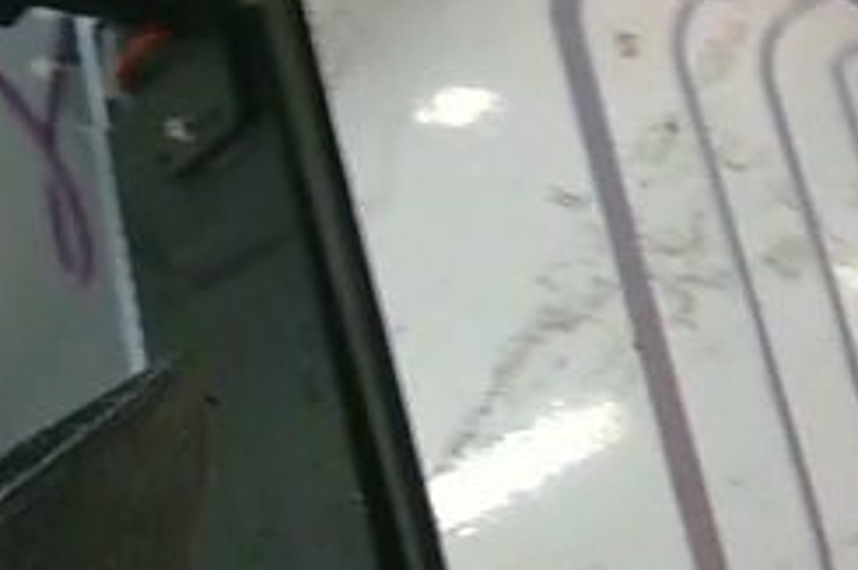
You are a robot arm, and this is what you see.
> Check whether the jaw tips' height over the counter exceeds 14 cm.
Yes
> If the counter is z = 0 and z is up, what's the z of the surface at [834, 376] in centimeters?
Its height is 0.0 cm.
